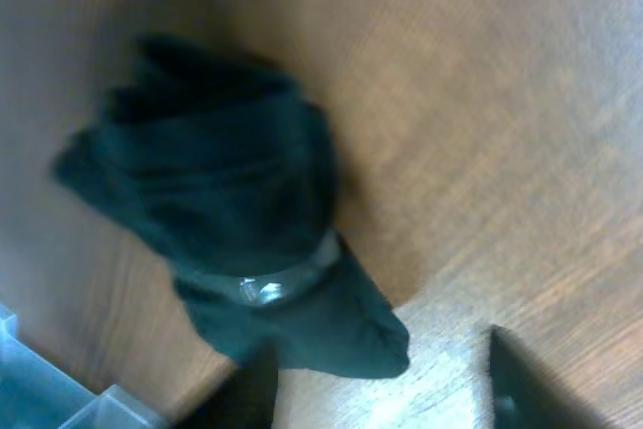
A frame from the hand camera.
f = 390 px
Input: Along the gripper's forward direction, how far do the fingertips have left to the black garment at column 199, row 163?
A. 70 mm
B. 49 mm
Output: B.
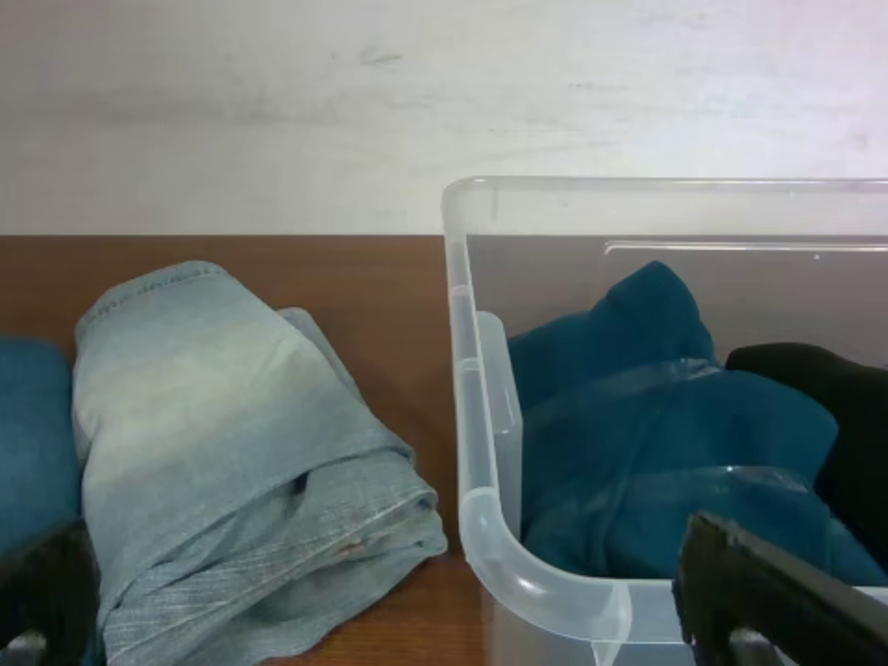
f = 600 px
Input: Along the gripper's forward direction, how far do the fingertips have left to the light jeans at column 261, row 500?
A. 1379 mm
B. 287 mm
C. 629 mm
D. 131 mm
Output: D.
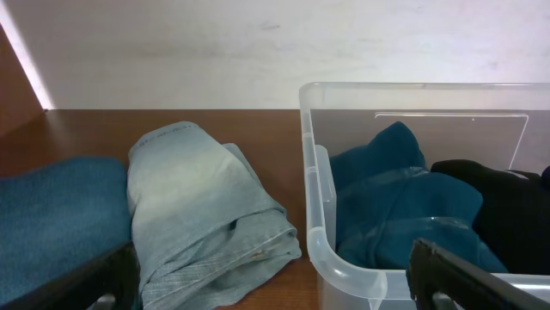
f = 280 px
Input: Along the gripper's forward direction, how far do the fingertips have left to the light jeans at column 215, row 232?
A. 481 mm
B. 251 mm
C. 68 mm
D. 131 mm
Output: D.
